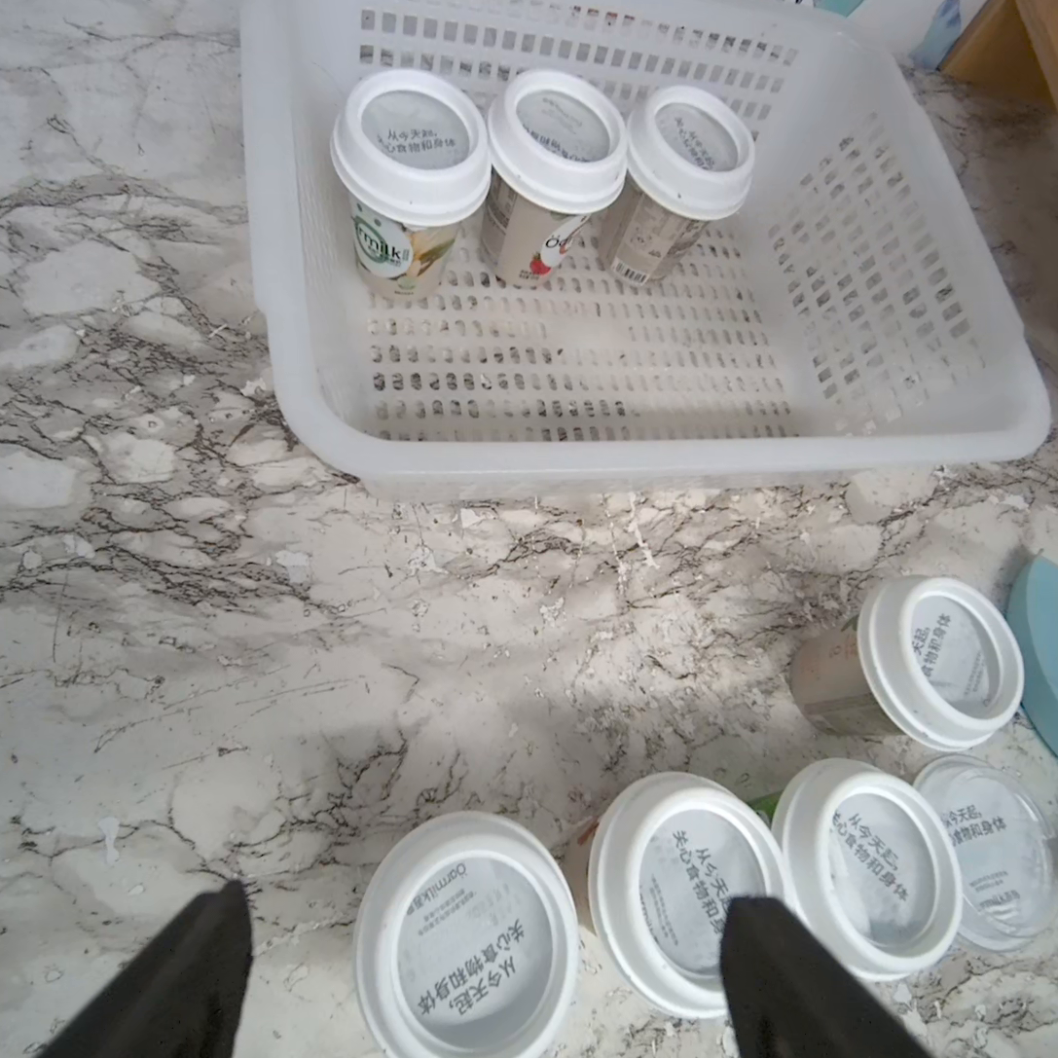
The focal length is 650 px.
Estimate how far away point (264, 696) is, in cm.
27.8
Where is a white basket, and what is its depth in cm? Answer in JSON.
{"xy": [821, 346], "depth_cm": 37.8}
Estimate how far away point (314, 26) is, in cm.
30.5
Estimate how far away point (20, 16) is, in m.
0.364
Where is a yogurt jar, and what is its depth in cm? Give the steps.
Position in the image: (413, 164)
Edges: (352, 197), (491, 163)
Size in the image = sqrt((491 - 352)^2 + (197 - 163)^2) = 143 px
Physical size: about 6.3 cm
Depth = focal length * physical size / size in the image = 650 * 6.3 / 143 = 28.6 cm
